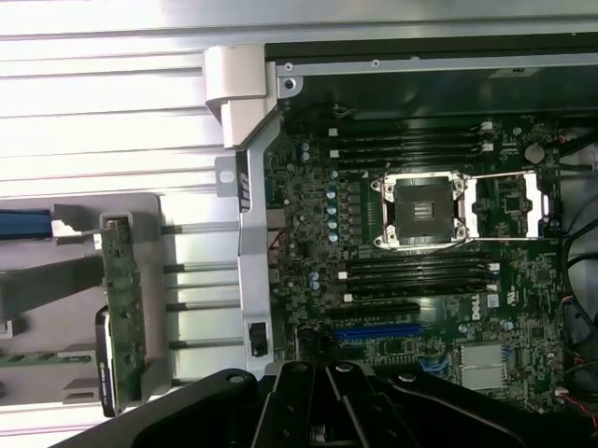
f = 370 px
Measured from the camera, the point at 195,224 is 0.375 meters away.
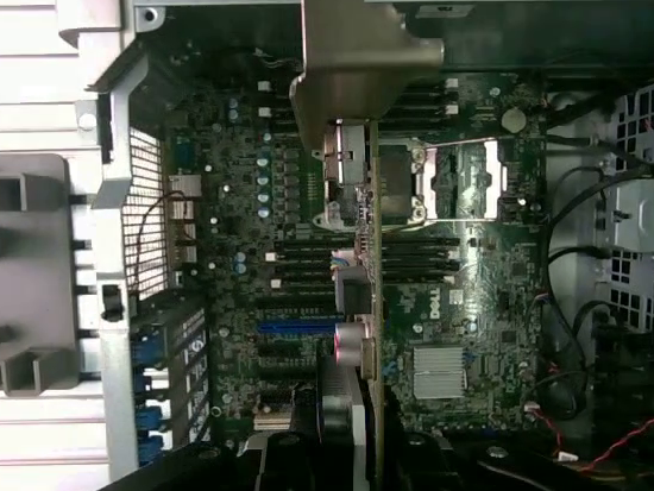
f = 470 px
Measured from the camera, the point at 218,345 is 0.397 meters away.
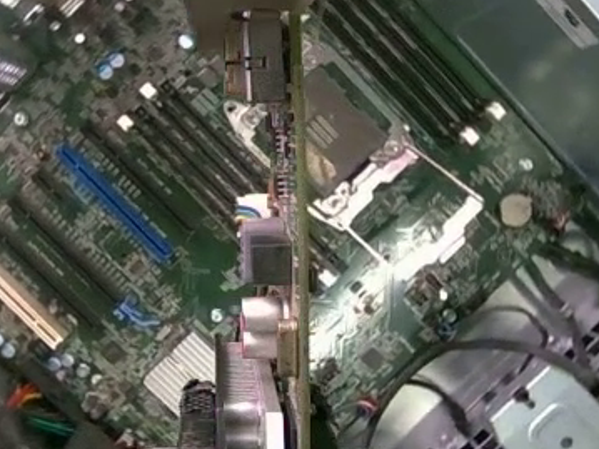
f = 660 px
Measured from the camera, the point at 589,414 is 0.340 meters away.
